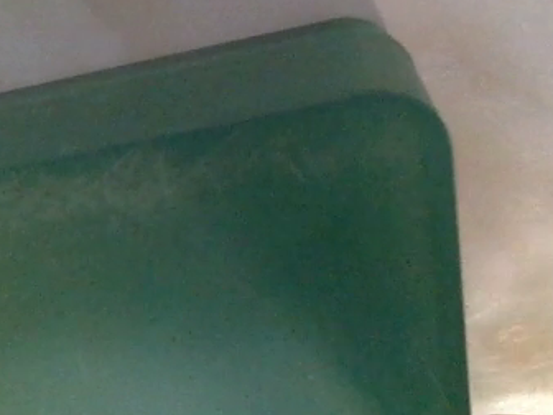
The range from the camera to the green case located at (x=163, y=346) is 3 inches.
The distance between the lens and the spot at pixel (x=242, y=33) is 3 inches.
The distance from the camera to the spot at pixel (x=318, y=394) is 3 inches.
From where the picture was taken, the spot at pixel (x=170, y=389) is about 3 inches away.
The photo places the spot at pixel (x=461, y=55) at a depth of 3 inches.
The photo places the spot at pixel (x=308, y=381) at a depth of 3 inches.
